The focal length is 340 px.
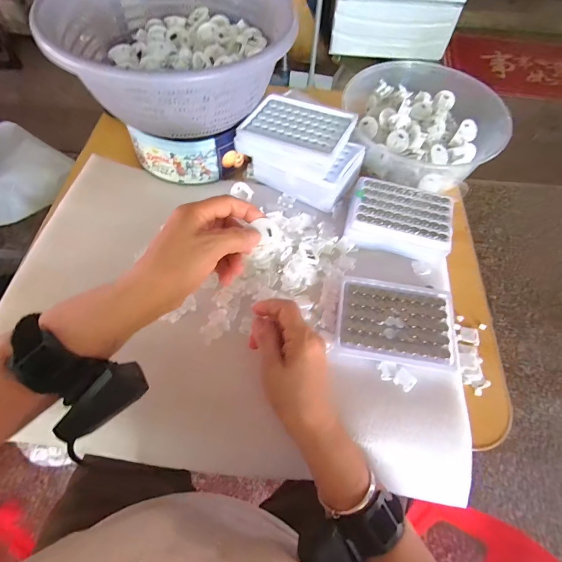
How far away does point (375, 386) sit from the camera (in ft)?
1.191

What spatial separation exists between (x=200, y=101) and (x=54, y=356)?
29.5 cm

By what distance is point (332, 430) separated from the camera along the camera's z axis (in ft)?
0.977

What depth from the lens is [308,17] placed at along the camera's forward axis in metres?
1.859

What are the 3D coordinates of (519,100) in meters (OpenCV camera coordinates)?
(1.437, -1.086, 2.030)

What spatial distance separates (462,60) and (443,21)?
42.4 cm

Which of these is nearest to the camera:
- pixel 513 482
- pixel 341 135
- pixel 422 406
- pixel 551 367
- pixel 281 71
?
pixel 422 406

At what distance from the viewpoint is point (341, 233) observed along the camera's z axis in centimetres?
45.4

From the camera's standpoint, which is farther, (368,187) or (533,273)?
(533,273)

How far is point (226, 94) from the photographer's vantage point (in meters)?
0.388

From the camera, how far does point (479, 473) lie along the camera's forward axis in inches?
39.31

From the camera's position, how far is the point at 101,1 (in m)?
0.441

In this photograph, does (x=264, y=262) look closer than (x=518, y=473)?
Yes

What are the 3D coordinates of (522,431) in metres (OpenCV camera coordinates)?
(0.736, 0.460, 1.030)

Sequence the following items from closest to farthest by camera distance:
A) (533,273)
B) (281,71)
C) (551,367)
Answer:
(551,367) → (533,273) → (281,71)

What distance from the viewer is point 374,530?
0.937 ft

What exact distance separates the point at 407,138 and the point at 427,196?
0.384ft

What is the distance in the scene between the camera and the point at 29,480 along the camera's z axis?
0.924m

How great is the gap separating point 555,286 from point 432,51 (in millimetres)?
1292

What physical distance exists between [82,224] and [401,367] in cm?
43.8

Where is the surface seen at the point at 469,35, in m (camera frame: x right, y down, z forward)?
(1.141, -1.483, 2.040)

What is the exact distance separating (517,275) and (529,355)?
0.331 m

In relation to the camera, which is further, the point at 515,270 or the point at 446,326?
the point at 515,270
